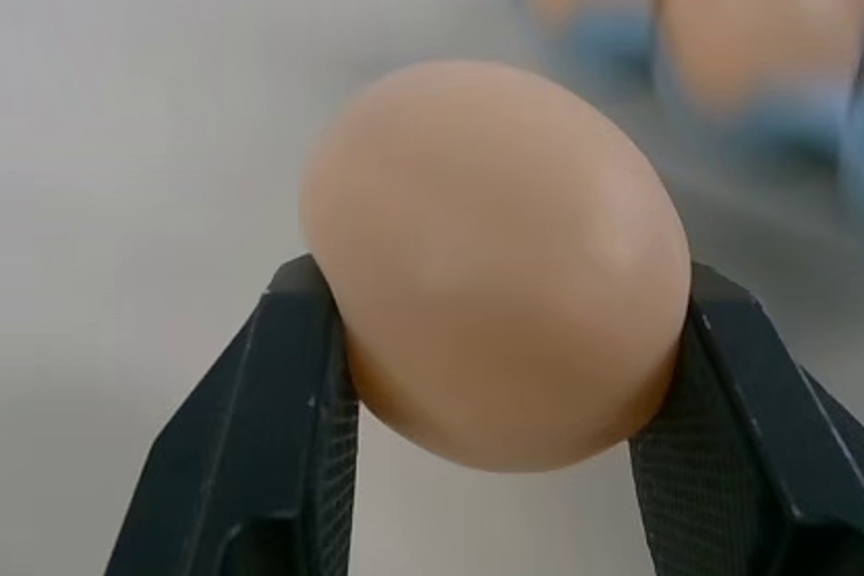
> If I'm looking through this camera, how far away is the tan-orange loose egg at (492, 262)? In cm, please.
7.5
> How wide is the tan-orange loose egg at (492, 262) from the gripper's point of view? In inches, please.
1.4
